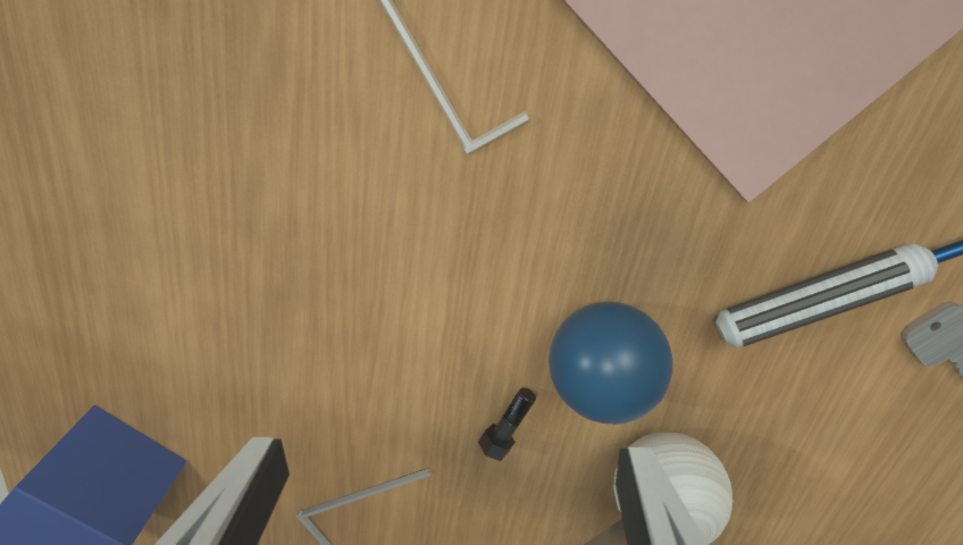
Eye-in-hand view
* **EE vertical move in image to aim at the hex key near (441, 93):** Up
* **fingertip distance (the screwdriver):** 16.3cm
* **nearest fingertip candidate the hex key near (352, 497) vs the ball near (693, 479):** The ball
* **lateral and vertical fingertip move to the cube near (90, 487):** Left by 15.1cm, down by 10.4cm
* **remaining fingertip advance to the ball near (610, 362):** 7.9cm
